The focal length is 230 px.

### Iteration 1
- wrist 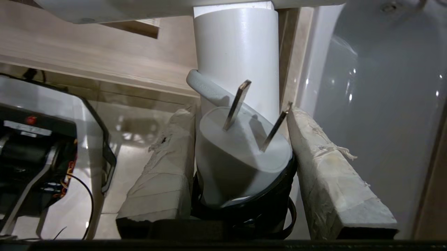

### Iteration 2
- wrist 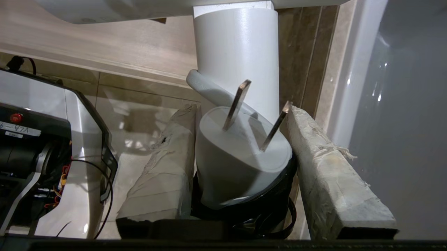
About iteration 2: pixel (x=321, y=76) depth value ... 56.8 centimetres
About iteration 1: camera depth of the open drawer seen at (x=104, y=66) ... 77.9 centimetres
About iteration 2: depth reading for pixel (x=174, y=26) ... 71.3 centimetres
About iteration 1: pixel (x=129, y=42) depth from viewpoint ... 79.7 centimetres
